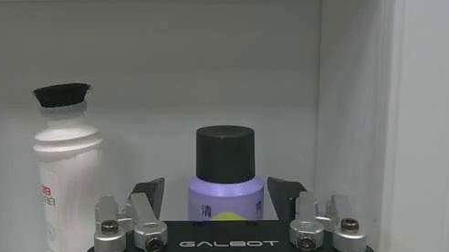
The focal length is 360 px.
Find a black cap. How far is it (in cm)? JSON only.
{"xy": [62, 95], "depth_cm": 21.3}
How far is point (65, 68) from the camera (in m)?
0.26
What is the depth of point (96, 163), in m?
0.21
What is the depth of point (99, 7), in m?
0.25
